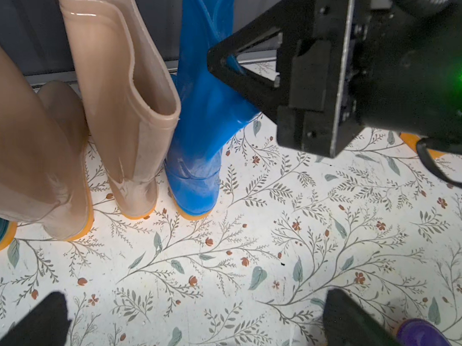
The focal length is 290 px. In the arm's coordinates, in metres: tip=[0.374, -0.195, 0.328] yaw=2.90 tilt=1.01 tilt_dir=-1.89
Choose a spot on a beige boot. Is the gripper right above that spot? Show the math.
Beige boot: at (138, 126)
Going straight down, the gripper lands at: (165, 317)
Error right in the image ≈ -0.031 m
Error up in the image ≈ 0.106 m
Image right, in the arm's axes = (cos(yaw), sin(yaw)) = (cos(2.90), sin(2.90)) = (-0.971, 0.239)
Image up, in the arm's axes = (-sin(yaw), cos(yaw)) = (-0.239, -0.971)
Move = error right × image right + error up × image up = -0.031 × (-0.971, 0.239) + 0.106 × (-0.239, -0.971) = (0.005, -0.110) m
Target = tip + move = (0.374, -0.195) + (0.005, -0.110) = (0.379, -0.305) m
Distance to move = √(0.005² + (-0.110)²) = 0.110 m
Lined up (within 0.02 m)? 0.110 ≥ 0.02, so no
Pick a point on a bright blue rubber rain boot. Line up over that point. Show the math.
Bright blue rubber rain boot: at (217, 112)
Going straight down, the gripper lands at: (165, 317)
Error right in the image ≈ 0.026 m
Error up in the image ≈ 0.121 m
Image right, in the arm's axes = (cos(yaw), sin(yaw)) = (cos(2.90), sin(2.90)) = (-0.971, 0.239)
Image up, in the arm's axes = (-sin(yaw), cos(yaw)) = (-0.239, -0.971)
Move = error right × image right + error up × image up = 0.026 × (-0.971, 0.239) + 0.121 × (-0.239, -0.971) = (-0.054, -0.111) m
Target = tip + move = (0.374, -0.195) + (-0.054, -0.111) = (0.320, -0.306) m
Distance to move = √((-0.054)² + (-0.111)²) = 0.123 m
Lined up to begin with (within 0.02 m)? 0.123 ≥ 0.02, so no
